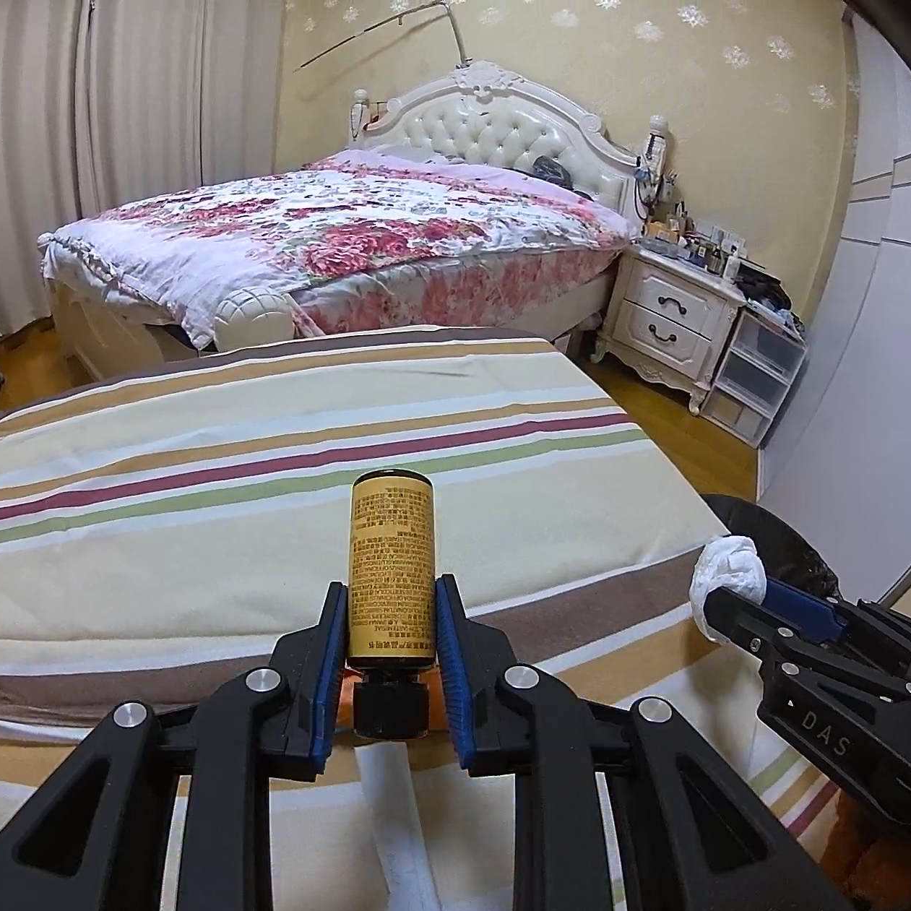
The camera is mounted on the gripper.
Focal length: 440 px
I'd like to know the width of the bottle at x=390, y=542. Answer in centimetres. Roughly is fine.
About 2 centimetres.
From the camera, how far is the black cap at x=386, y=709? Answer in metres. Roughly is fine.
About 0.10 metres.
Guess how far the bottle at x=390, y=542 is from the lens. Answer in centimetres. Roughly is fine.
About 11 centimetres.
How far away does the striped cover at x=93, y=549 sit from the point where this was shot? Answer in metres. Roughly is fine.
About 0.20 metres.
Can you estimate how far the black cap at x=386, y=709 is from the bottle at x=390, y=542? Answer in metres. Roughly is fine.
About 0.04 metres.
